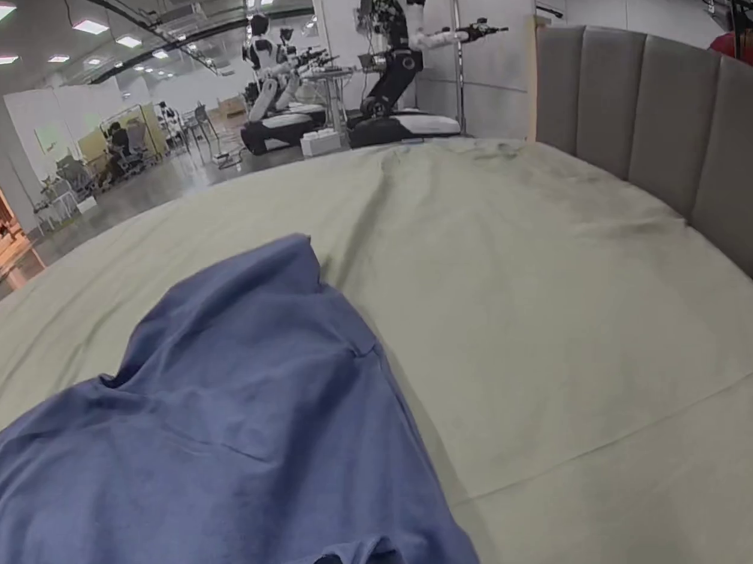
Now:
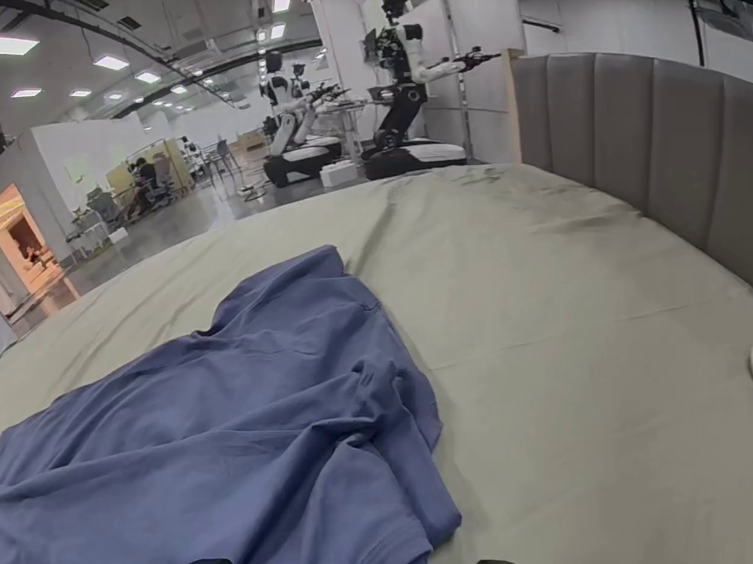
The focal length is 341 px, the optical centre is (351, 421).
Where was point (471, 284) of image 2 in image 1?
[518, 316]
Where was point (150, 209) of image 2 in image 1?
[122, 177]
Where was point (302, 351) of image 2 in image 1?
[245, 452]
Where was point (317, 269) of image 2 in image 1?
[278, 276]
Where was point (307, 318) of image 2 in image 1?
[256, 371]
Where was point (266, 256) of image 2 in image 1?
[217, 243]
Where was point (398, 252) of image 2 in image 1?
[401, 248]
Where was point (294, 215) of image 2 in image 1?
[261, 186]
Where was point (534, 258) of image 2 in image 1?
[592, 277]
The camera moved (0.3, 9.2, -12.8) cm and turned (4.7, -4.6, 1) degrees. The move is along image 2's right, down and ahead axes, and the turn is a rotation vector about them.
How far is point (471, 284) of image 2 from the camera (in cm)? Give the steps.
Same point in image 1: (518, 316)
Lens distortion: too large to triangulate
Depth ≈ 34.3 cm
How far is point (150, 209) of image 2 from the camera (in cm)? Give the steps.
Same point in image 1: (122, 177)
Lens distortion: too large to triangulate
Depth ≈ 499.8 cm
